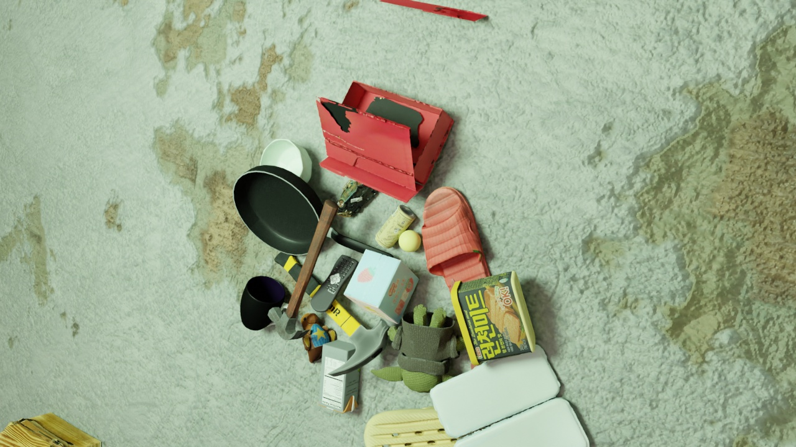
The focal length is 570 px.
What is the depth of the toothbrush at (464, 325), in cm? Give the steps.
Opposite edges: (454, 282), (473, 367)
Real size parallel to the image plane ≈ 14.8 cm
Size in pixels = √((473 − 454)² + (367 − 282)²) = 87 px
Depth = focal length × real size / size in pixels = 570 × 14.8 / 87 = 97.0 cm
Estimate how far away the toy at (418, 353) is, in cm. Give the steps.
Opposite edges: (442, 308), (409, 388)
Real size parallel to the image plane ≈ 15.3 cm
Size in pixels = √((442 − 409)² + (388 − 308)²) = 87 px
Depth = focal length × real size / size in pixels = 570 × 15.3 / 87 = 100.2 cm
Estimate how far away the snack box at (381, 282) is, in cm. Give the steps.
Opposite edges: (354, 271), (410, 299)
Real size parallel to the image plane ≈ 11.1 cm
Size in pixels = √((410 − 354)² + (299 − 271)²) = 63 px
Depth = focal length × real size / size in pixels = 570 × 11.1 / 63 = 100.4 cm
